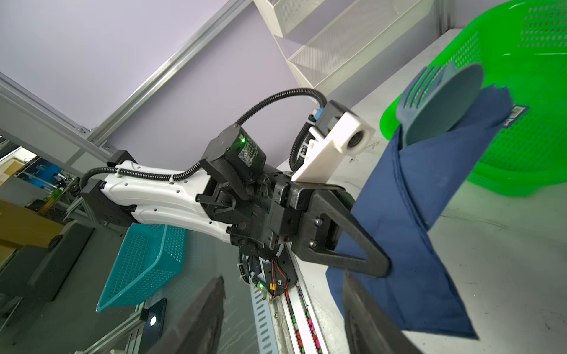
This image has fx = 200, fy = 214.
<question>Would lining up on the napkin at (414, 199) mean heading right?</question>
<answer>yes</answer>
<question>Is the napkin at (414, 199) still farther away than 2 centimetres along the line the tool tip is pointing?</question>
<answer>yes</answer>
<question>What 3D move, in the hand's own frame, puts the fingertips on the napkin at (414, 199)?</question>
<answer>8.2 centimetres right, 2.0 centimetres up, 3.6 centimetres forward</answer>
